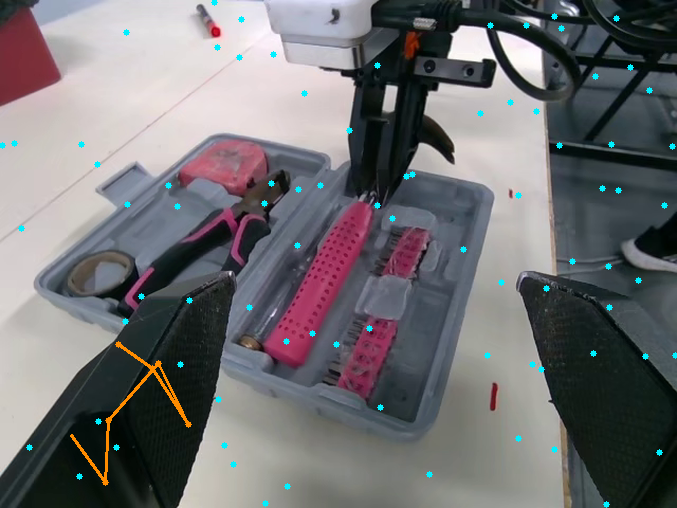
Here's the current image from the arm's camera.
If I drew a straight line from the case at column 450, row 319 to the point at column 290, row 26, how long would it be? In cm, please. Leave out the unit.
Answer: 16.2
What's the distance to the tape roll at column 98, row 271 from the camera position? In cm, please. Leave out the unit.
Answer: 26.2
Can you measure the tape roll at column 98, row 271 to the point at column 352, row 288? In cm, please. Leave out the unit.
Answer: 16.1
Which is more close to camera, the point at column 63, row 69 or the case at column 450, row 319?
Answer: case at column 450, row 319
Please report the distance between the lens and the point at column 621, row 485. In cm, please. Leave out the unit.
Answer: 6.5
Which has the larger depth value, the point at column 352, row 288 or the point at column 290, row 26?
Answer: point at column 352, row 288
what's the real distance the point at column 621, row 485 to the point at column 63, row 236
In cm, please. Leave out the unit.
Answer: 34.1
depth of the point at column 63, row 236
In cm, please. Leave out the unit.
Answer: 30.0
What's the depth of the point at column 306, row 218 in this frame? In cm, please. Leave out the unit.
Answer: 28.8
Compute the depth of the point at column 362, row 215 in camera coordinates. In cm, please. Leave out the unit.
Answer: 27.5
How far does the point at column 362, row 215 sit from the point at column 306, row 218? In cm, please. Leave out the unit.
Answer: 4.0
